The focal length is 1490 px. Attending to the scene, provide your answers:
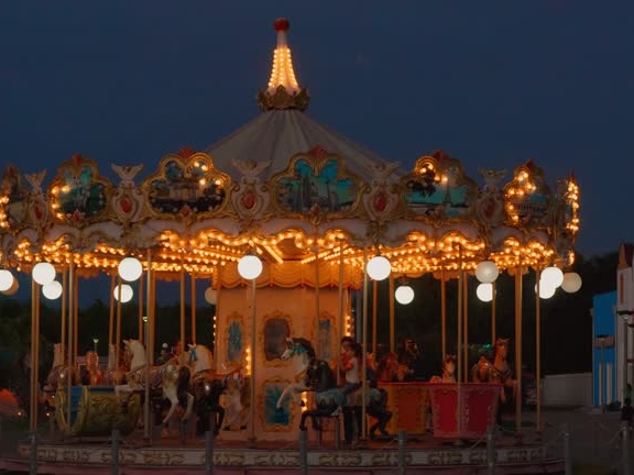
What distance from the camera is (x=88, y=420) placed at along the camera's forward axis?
23.9 metres

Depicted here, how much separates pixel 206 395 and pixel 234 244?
247 cm

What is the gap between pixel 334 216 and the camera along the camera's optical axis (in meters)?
21.5

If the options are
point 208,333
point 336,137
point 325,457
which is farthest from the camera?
point 208,333

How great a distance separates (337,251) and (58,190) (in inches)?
184

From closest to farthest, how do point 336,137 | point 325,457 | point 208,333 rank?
point 325,457
point 336,137
point 208,333

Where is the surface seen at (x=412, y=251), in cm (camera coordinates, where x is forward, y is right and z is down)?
(2515, 160, 23)

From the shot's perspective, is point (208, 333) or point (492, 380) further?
point (208, 333)

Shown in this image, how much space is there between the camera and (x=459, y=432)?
22.5 meters

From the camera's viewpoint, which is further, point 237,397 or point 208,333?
point 208,333

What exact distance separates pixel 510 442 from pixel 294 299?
4214mm

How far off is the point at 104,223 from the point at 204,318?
5208 cm

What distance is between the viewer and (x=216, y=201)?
21.6 m

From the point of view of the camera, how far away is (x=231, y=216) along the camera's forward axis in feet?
70.7

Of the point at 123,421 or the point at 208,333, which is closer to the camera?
the point at 123,421

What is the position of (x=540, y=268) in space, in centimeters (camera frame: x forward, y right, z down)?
(2526, 378, 53)

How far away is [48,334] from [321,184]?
197 ft

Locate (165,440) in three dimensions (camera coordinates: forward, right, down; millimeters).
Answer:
(24779, -2516, 3377)

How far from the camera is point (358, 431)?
22379 millimetres

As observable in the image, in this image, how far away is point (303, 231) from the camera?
852 inches

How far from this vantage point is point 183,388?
79.4 feet

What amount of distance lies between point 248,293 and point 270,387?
1.71 meters

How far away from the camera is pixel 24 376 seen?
44.9 m
